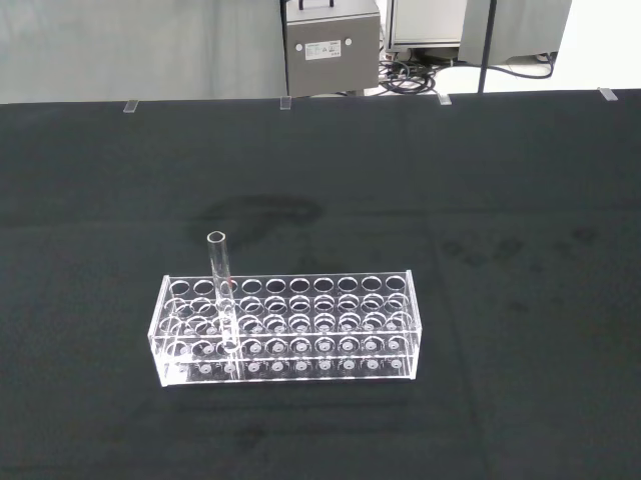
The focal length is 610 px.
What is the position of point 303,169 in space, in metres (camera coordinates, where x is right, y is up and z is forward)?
(-0.029, 0.105, 0.895)

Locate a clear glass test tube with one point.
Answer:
(221, 291)

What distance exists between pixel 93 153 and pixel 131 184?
112 mm

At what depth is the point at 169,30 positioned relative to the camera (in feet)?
5.219

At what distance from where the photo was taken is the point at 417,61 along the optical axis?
2574 millimetres

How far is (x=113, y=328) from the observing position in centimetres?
66.1

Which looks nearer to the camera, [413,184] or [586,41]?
[413,184]

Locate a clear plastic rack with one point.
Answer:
[291,329]

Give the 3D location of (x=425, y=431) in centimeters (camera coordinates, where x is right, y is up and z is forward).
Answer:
(9.3, -17.5, 56.3)

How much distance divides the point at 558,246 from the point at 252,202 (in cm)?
39.7

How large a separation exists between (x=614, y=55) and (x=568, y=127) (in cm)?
98.0

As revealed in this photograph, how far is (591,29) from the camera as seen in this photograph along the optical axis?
1764 mm

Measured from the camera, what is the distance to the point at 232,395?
1.947 ft

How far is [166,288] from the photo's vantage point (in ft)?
1.984

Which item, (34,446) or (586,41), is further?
(586,41)

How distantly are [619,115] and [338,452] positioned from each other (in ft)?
2.506

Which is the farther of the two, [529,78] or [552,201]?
[529,78]

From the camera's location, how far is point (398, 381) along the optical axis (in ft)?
1.983

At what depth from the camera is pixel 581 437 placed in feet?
1.829
